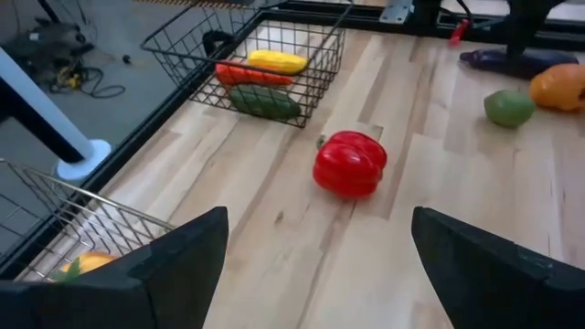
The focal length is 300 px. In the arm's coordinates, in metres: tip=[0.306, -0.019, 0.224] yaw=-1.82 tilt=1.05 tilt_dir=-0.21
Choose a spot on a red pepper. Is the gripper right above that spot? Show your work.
Red pepper: at (352, 158)
Spot straight below the gripper: below the image
Error right in the image ≈ 0.043 m
Error up in the image ≈ 0.172 m
Image right, in the arm's axes = (cos(yaw), sin(yaw)) = (cos(-1.82), sin(-1.82)) = (-0.247, -0.969)
Image up, in the arm's axes = (-sin(yaw), cos(yaw)) = (0.969, -0.247)
Move = error right × image right + error up × image up = 0.043 × (-0.247, -0.969) + 0.172 × (0.969, -0.247) = (0.156, -0.084) m
Target = tip + move = (0.306, -0.019) + (0.156, -0.084) = (0.462, -0.103) m
Length of the move = √(0.156² + (-0.084)²) = 0.177 m
Lined up (within 0.02 m)? 0.177 ≥ 0.02, so no
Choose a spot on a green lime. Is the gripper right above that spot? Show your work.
Green lime: at (510, 106)
Spot straight below the gripper: below the image
Error right in the image ≈ 0.277 m
Error up in the image ≈ 0.274 m
Image right, in the arm's axes = (cos(yaw), sin(yaw)) = (cos(-1.82), sin(-1.82)) = (-0.247, -0.969)
Image up, in the arm's axes = (-sin(yaw), cos(yaw)) = (0.969, -0.247)
Move = error right × image right + error up × image up = 0.277 × (-0.247, -0.969) + 0.274 × (0.969, -0.247) = (0.197, -0.336) m
Target = tip + move = (0.306, -0.019) + (0.197, -0.336) = (0.503, -0.355) m
Length of the move = √(0.197² + (-0.336)²) = 0.389 m
Lined up (within 0.02 m)? 0.389 ≥ 0.02, so no
